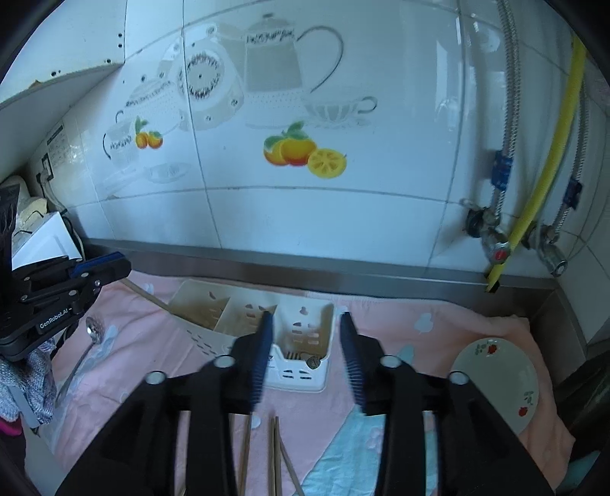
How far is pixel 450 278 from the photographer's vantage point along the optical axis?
11.87 inches

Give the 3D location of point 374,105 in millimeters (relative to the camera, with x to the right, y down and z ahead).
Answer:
(75, -164, 203)

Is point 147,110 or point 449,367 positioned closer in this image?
point 147,110

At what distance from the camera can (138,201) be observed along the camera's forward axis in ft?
1.144

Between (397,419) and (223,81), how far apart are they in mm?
324

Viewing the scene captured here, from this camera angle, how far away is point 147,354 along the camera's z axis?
13.11 inches

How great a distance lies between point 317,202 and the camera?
294mm

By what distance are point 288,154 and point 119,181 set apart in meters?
0.341

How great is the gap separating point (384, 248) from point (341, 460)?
29.8 centimetres

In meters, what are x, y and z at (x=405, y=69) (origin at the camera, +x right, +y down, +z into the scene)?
(0.105, -0.197, 0.166)

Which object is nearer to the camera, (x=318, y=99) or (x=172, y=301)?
(x=318, y=99)

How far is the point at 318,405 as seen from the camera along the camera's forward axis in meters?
0.282

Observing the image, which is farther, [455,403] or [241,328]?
[241,328]

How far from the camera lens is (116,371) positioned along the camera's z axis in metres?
0.294

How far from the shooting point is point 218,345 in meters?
0.245

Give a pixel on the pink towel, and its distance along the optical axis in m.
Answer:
(439, 343), 0.325 m

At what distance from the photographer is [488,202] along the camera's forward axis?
0.758 ft

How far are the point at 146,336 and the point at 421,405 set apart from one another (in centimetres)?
46.9
